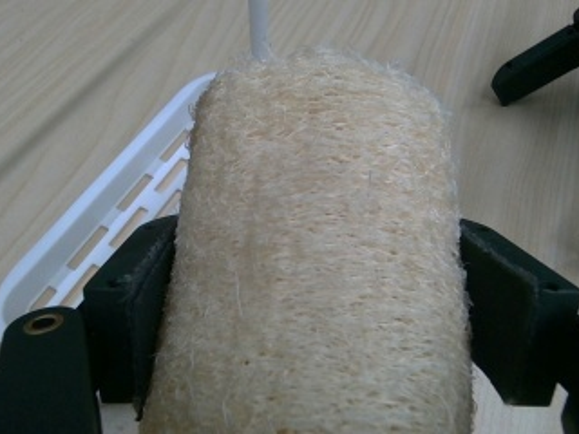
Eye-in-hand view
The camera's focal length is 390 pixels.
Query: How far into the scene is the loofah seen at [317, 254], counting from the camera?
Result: 5.5 cm
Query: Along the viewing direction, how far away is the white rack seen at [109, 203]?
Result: 17.1 cm
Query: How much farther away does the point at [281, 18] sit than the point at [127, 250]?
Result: 18.0 cm
